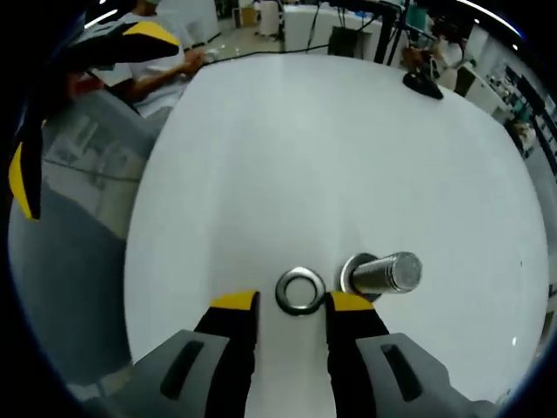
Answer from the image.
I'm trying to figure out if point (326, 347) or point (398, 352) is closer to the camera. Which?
point (398, 352)

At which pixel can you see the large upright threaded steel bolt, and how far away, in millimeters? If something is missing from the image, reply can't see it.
(381, 272), 71 mm

